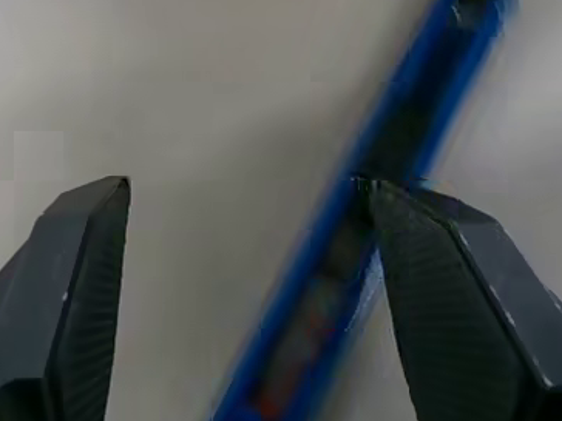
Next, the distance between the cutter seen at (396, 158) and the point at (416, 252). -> 47mm
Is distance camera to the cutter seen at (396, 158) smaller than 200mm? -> Yes
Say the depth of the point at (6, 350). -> 61mm
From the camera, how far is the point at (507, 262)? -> 73mm
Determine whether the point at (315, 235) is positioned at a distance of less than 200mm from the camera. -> Yes
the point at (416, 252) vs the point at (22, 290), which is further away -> The point at (416, 252)
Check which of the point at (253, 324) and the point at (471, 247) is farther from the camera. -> The point at (253, 324)
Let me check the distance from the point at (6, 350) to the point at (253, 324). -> 61mm
